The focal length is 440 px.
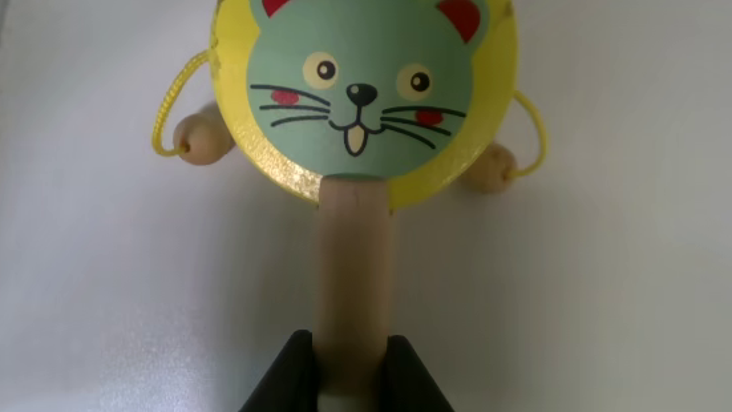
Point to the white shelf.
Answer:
(648, 229)

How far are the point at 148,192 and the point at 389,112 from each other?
0.216ft

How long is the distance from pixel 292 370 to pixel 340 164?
0.129 feet

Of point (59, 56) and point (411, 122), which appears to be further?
point (59, 56)

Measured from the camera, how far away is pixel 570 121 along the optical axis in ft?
0.378

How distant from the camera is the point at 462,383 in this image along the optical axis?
0.110 meters

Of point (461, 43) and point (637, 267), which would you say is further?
point (637, 267)

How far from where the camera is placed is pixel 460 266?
112 millimetres

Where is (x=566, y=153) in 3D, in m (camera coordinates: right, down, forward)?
(0.052, -0.014, 0.115)

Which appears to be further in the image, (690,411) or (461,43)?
(690,411)

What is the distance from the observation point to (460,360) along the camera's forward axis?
110mm

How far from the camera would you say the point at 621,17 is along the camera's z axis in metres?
0.117

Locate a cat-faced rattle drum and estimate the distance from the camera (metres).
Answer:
(362,83), 0.079 metres

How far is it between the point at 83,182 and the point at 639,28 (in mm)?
150

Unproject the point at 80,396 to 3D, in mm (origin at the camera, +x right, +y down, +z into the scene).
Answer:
(-70, 47, 103)

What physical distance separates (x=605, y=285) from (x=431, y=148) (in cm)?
6.7

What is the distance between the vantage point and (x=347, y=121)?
8.0cm

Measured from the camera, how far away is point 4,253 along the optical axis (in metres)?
0.104

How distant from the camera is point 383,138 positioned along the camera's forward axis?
81 mm
